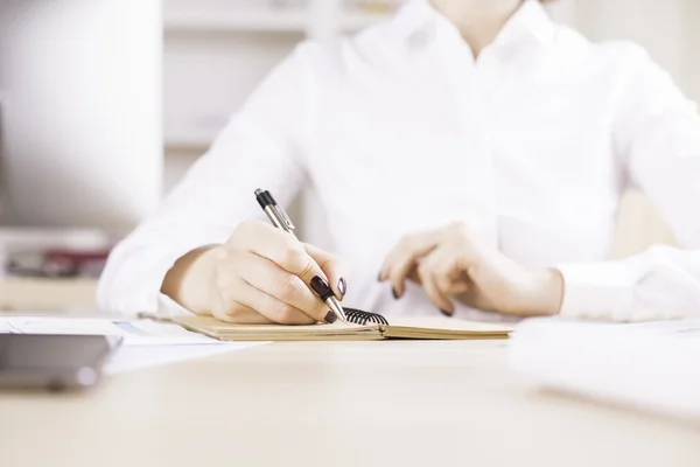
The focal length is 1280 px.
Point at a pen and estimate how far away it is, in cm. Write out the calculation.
Position in the image: (289, 228)
Endpoints: (259, 189), (345, 321)
Apparent size = √((345 - 259)² + (321 - 189)²) = 158 px
Real size ≈ 12.8 cm
Distance from the camera = focal length × real size / apparent size = 1280 × 12.8 / 158 = 103.7 cm
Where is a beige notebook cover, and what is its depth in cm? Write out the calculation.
Position in the image: (348, 329)
Endpoints: (173, 320), (511, 329)
Apparent size = √((511 - 173)² + (329 - 320)²) = 338 px
Real size ≈ 24.3 cm
Distance from the camera = focal length × real size / apparent size = 1280 × 24.3 / 338 = 92.0 cm
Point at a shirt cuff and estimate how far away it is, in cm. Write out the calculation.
Position in the image: (597, 291)
Endpoints: (564, 287), (632, 294)
Apparent size = √((632 - 564)² + (294 - 287)²) = 68 px
Real size ≈ 6.5 cm
Distance from the camera = focal length × real size / apparent size = 1280 × 6.5 / 68 = 122.4 cm
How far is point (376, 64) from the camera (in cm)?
152.0
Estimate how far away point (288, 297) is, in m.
0.95
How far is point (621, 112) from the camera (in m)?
1.45
